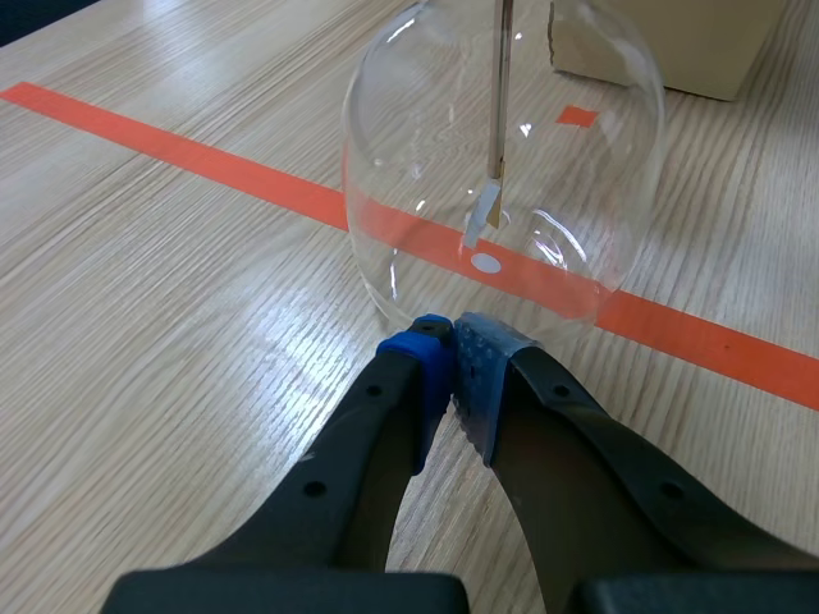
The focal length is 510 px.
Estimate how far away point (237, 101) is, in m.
0.282
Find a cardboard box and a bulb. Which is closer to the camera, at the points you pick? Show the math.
Cardboard box: at (704, 41), depth ≈ 24.0 cm
Bulb: at (530, 243), depth ≈ 19.9 cm
Depths: 19.9 < 24.0
Closer to the camera: bulb
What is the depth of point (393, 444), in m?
0.105
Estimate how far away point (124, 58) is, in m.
0.326
